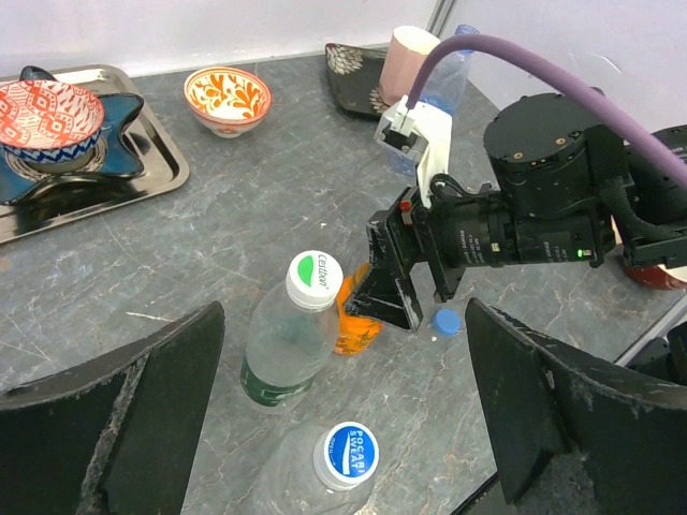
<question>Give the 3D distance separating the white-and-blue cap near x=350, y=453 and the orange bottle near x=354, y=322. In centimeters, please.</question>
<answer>20.0</answer>
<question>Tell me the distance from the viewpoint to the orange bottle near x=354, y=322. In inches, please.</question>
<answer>16.0</answer>
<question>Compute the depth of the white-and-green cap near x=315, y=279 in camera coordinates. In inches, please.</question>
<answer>9.4</answer>
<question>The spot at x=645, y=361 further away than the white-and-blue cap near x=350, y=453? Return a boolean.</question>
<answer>true</answer>
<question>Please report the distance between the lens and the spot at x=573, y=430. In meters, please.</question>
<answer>0.080</answer>
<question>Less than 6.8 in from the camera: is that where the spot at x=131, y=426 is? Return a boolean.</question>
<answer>true</answer>
